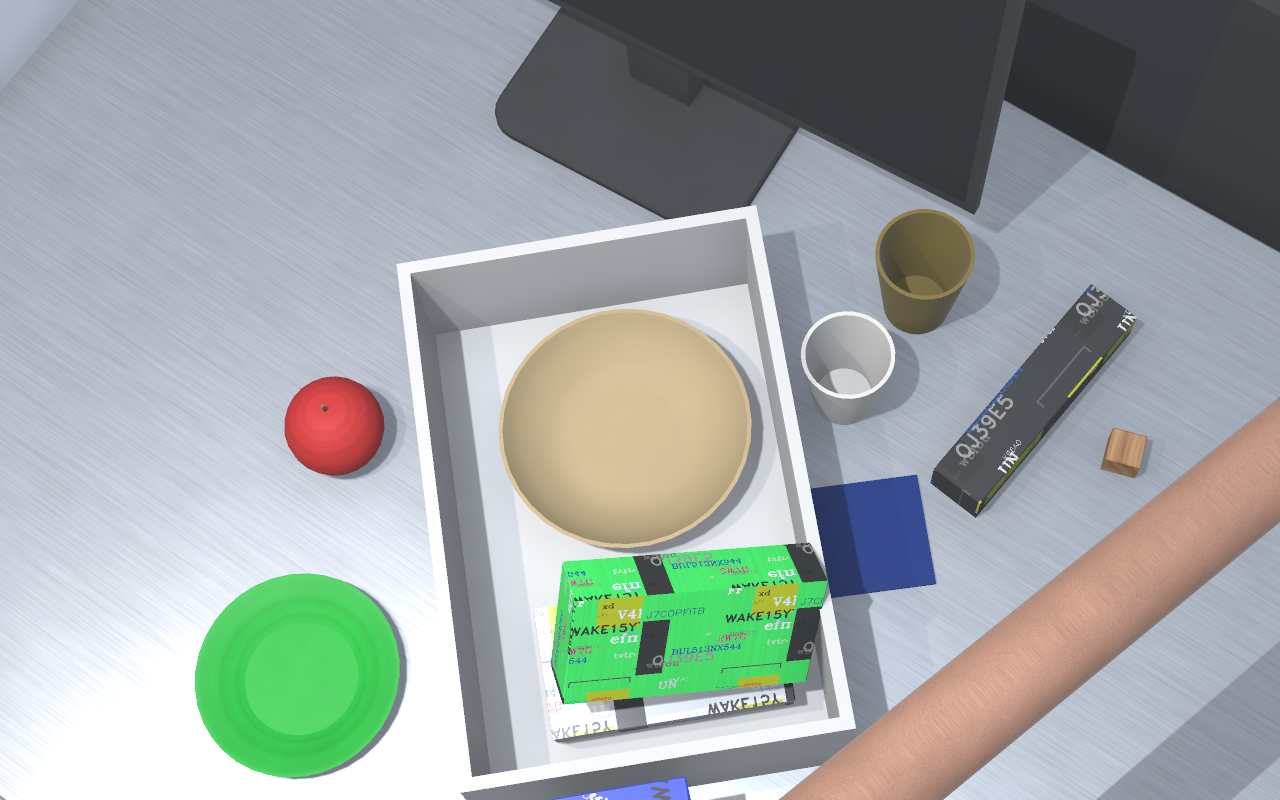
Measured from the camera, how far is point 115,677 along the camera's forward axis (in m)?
1.48

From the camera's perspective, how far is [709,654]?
4.393 feet

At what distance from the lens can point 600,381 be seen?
5.000 ft

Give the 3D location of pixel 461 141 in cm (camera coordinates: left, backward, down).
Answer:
(14.2, -161.0, -20.6)

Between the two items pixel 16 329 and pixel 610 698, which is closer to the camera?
pixel 610 698

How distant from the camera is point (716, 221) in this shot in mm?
1440

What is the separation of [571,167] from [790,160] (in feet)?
0.56

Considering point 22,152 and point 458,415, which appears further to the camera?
point 22,152

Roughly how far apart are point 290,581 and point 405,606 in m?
0.09

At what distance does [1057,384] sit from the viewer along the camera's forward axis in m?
1.47

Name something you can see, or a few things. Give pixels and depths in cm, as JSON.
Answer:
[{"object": "cup", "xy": [847, 365], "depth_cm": 151.5}, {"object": "plate", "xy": [297, 675], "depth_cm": 146.4}]

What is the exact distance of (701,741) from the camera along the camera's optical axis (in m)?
1.31

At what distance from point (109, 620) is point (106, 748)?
0.10 m

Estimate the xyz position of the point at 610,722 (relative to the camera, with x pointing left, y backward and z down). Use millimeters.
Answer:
(20, -1399, 223)

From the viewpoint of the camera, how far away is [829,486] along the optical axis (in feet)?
4.89

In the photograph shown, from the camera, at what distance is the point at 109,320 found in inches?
61.97

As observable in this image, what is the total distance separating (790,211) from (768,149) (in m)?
0.05
